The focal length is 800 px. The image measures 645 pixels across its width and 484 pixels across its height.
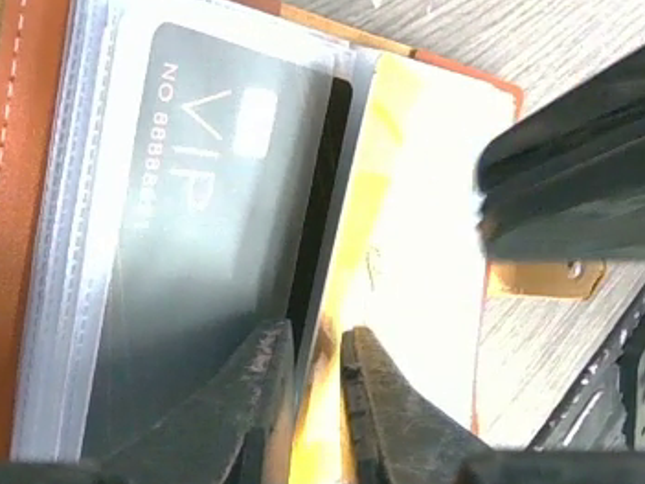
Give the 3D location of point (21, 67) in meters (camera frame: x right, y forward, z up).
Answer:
(-0.040, 0.106, 0.023)

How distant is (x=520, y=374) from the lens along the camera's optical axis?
282mm

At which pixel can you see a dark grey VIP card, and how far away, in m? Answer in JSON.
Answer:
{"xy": [210, 218], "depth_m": 0.129}

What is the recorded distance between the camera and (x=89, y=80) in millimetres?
109

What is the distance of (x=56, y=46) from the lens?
0.109 metres

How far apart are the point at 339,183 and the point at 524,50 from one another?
10.7 cm

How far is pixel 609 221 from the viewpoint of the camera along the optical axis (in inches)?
3.63

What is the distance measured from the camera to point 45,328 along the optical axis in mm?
115

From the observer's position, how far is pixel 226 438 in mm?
87

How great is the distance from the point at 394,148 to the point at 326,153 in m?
0.018

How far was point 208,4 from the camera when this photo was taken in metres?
0.119

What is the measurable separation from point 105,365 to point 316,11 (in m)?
0.082

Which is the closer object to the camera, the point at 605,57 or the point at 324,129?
the point at 324,129

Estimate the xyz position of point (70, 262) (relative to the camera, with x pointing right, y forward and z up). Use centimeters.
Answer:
(-3.6, 11.3, -0.3)

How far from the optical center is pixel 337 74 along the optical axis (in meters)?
0.147

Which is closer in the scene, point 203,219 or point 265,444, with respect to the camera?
point 265,444

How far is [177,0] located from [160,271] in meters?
0.041

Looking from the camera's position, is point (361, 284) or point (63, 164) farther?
point (361, 284)
